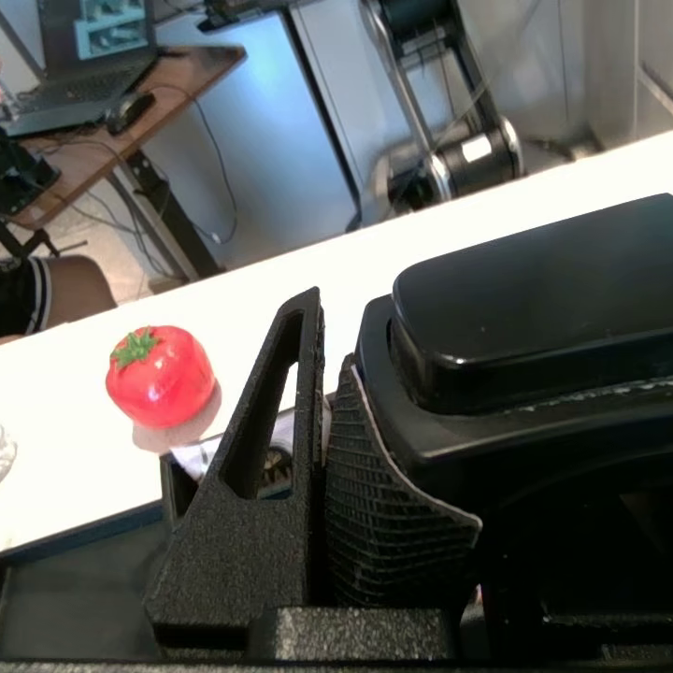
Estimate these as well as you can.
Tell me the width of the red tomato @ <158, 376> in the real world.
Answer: 8.1 centimeters.
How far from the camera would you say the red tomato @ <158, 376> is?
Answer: 43.0 centimeters.
